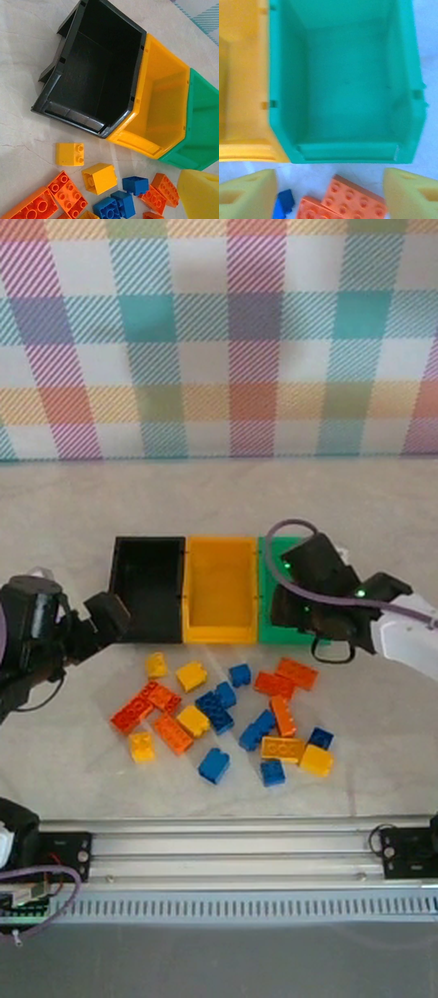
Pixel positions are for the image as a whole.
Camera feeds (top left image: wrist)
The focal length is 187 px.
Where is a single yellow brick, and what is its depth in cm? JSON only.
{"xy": [70, 154], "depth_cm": 25.9}
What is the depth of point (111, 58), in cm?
34.5
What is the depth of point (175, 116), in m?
0.326
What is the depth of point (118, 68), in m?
0.312
